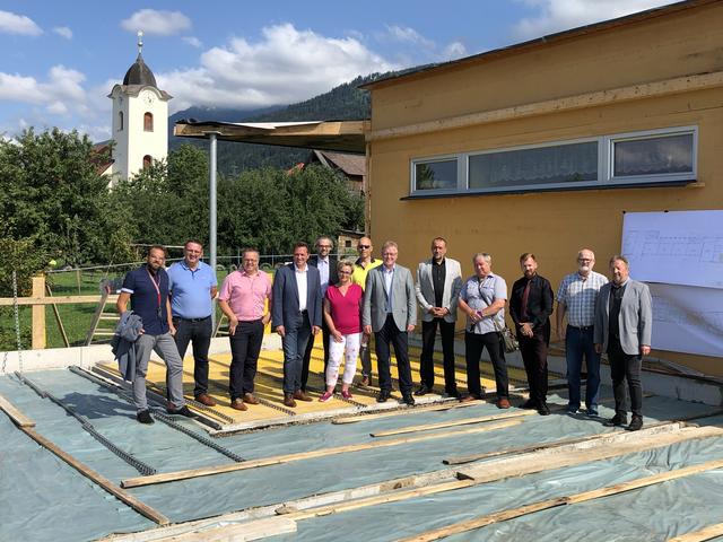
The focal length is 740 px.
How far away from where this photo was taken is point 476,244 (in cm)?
1091

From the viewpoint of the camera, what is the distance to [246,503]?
16.3 ft

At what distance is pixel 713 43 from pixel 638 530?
592 cm

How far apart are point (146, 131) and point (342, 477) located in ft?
248

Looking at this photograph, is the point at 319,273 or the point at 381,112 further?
the point at 381,112

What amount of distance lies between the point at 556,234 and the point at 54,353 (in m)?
7.10

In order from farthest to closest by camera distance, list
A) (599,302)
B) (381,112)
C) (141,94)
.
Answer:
(141,94) → (381,112) → (599,302)

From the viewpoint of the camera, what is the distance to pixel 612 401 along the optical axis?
27.1 ft

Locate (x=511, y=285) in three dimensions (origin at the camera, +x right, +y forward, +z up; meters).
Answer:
(2.12, 10.44, -0.20)

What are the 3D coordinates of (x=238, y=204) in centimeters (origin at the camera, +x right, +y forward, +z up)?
(-688, 4131, 371)

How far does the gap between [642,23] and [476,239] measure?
3.66m

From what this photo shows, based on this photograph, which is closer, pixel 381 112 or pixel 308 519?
pixel 308 519

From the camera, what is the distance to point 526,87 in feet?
33.2

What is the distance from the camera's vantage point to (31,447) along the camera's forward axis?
6270 millimetres

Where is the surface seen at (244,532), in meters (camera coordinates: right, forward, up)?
(-0.69, 4.32, -1.53)

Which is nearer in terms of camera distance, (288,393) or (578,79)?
(288,393)

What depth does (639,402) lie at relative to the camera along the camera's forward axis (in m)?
7.05

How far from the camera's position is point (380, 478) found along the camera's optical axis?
5512 mm

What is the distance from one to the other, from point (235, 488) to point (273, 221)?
1462 inches

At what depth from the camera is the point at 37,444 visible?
20.9 ft

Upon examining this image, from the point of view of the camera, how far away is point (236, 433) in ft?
22.3

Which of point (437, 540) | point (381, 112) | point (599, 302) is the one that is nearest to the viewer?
point (437, 540)

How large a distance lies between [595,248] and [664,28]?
272 cm
